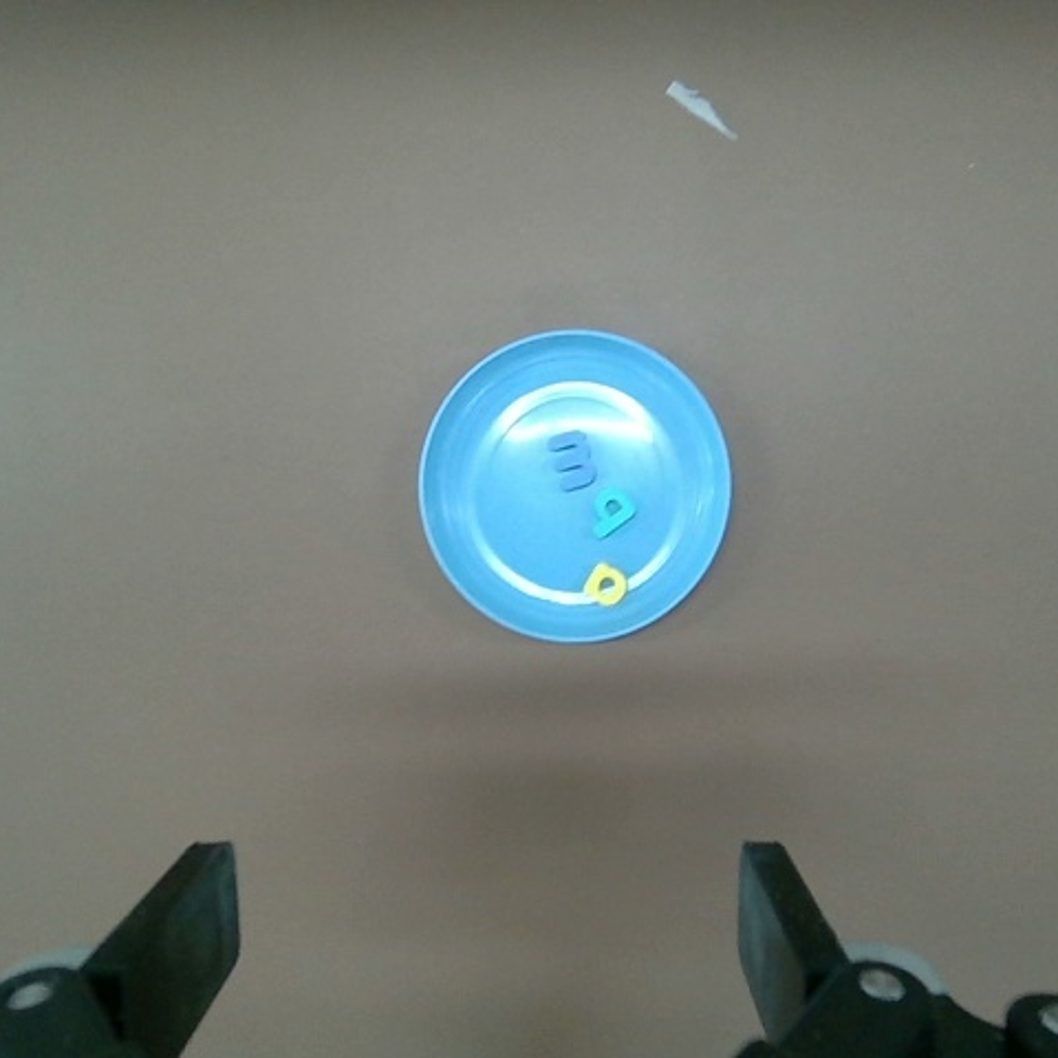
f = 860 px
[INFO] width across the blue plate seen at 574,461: 19.7 cm
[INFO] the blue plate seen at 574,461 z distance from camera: 55.6 cm
